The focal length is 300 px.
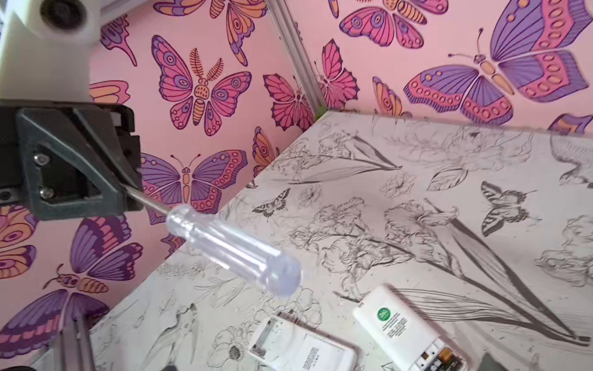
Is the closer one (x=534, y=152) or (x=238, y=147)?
(x=534, y=152)

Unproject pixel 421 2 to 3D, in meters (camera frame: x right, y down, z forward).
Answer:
(0.212, -0.286, 0.511)

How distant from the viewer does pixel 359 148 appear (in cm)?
63.3

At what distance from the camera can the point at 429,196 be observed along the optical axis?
45.2cm

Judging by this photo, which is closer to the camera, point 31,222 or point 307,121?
point 31,222

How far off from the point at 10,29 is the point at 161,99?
0.507 metres

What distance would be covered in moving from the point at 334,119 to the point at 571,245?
0.564m

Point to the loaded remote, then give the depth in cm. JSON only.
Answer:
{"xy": [407, 338], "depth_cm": 30.1}

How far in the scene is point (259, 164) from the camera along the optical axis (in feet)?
2.748

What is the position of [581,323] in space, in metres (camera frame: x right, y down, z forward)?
(0.271, 0.122, 0.250)

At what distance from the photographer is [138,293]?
62.7cm

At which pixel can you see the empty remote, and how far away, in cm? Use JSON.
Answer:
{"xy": [307, 362], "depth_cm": 33.8}

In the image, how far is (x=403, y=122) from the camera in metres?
0.632

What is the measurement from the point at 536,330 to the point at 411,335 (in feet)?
0.396

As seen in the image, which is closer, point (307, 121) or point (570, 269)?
point (570, 269)

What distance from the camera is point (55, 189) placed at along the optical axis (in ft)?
0.680

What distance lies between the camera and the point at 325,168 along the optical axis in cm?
64.1

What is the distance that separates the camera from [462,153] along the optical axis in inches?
19.05

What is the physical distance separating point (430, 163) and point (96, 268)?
69.1 cm
